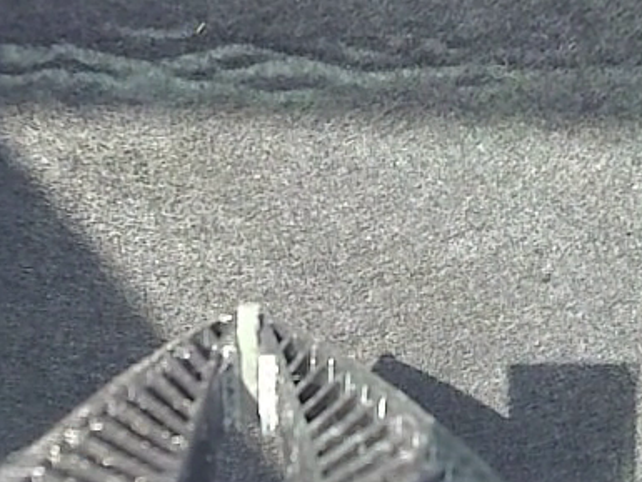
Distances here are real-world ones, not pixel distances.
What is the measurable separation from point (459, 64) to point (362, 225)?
48 millimetres

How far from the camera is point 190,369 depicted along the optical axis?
11.8 cm

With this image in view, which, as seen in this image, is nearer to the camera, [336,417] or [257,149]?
[336,417]

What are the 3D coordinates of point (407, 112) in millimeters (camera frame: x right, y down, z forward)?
(22, -33, 192)

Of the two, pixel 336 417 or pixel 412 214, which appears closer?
pixel 336 417

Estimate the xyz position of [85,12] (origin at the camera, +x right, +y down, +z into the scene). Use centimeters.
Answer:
(-5.8, -5.6, 18.5)

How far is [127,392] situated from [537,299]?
0.427 ft

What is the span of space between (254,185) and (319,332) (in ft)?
0.15

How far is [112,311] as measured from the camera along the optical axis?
0.21 metres

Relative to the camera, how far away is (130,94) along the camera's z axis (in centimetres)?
19.1

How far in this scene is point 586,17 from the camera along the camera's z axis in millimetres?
186

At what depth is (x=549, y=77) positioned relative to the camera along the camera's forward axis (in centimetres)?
19.0

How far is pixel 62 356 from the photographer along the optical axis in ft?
0.69

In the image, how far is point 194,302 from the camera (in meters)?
0.21

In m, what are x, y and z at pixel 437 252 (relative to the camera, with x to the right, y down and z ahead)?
(0.031, 0.003, 0.203)

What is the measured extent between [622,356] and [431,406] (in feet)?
0.18

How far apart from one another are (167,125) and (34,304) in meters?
0.06

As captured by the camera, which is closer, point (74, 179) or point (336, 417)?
point (336, 417)

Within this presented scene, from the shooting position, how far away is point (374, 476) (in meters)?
0.09

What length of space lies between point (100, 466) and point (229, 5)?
12.4 cm

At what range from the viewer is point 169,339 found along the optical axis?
0.689ft
